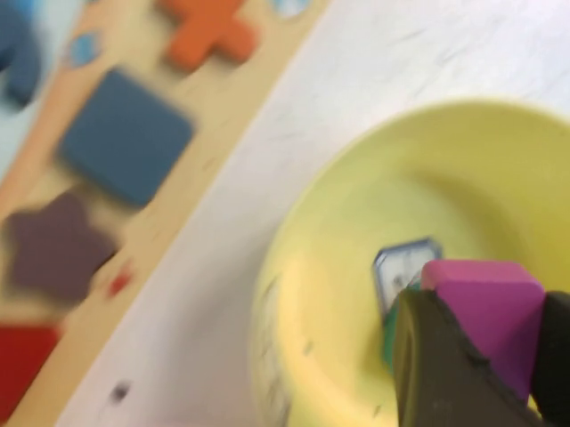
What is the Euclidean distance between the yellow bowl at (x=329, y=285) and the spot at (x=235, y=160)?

2.0 in

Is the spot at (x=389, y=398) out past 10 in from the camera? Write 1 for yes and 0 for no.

0

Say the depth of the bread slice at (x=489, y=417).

I can't tell, because I don't see any bread slice.

